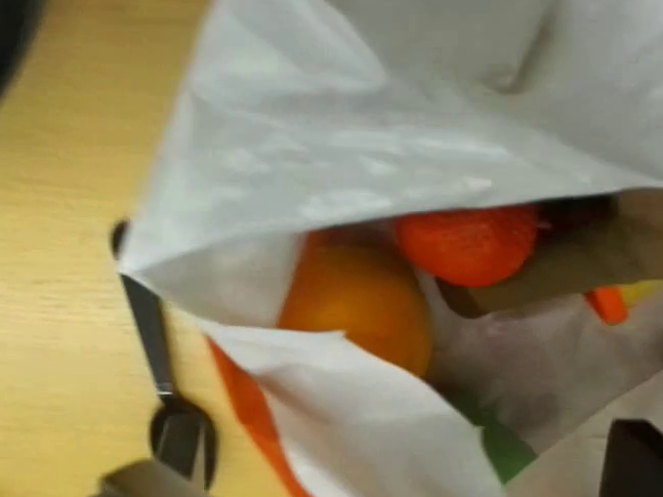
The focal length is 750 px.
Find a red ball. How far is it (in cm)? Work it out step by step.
Position in the image: (465, 243)
Edges: (403, 253), (534, 244)
Span in the image = sqrt((534 - 403)^2 + (253 - 244)^2) = 131 px
True span: about 4.3 cm
Depth = focal length * true span / span in the image = 750 * 4.3 / 131 = 24.6 cm
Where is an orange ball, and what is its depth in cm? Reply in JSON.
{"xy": [364, 298], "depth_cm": 27.7}
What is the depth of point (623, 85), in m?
0.155
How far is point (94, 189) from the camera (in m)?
0.331
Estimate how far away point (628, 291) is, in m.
0.282
